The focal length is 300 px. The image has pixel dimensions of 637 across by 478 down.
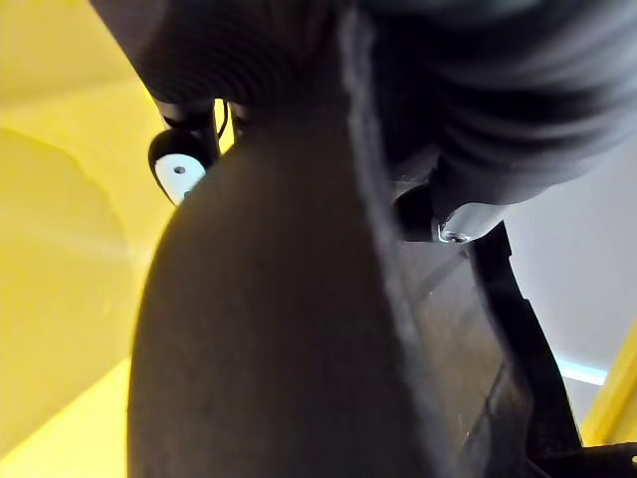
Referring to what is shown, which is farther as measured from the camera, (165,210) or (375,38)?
(165,210)

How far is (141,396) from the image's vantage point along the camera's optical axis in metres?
0.077

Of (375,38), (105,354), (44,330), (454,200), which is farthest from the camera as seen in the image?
(105,354)

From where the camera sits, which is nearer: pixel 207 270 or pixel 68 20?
pixel 207 270

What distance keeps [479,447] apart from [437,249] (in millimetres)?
74

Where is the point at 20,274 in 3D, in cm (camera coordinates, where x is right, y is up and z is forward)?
(-9.9, -0.8, 9.7)

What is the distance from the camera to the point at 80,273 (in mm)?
121

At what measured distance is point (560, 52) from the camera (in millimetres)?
46

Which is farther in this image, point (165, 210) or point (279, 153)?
point (165, 210)

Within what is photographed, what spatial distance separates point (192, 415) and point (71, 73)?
11.5 centimetres

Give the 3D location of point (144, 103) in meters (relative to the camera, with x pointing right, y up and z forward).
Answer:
(-0.079, 0.064, 0.132)

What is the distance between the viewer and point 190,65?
6.4 cm

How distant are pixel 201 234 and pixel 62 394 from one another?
122mm

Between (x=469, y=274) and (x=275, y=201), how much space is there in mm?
123

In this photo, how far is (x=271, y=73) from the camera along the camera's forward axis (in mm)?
62

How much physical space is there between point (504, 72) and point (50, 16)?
0.123m

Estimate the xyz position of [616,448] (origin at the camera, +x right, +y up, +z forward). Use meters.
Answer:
(0.113, -0.077, 0.112)

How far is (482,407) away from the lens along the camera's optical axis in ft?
0.367

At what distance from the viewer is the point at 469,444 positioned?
0.095 meters

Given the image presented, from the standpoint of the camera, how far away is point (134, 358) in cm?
8.7

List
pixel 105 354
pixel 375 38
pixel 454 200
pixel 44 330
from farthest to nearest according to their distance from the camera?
pixel 105 354, pixel 44 330, pixel 454 200, pixel 375 38

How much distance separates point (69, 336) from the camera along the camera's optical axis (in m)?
0.124

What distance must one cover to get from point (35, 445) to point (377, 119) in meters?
0.176
